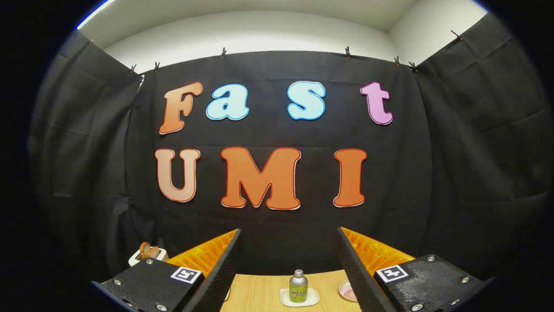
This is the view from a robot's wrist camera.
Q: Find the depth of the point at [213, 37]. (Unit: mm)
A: 1212mm
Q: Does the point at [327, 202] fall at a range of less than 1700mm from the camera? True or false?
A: true
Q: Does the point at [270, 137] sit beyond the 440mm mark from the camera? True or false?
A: true
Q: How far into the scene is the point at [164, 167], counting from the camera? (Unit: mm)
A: 793mm
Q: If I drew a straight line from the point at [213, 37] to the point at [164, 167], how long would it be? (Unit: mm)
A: 1337mm
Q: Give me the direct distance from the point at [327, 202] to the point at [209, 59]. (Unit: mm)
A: 1103mm
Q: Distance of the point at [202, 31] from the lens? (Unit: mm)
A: 1226mm
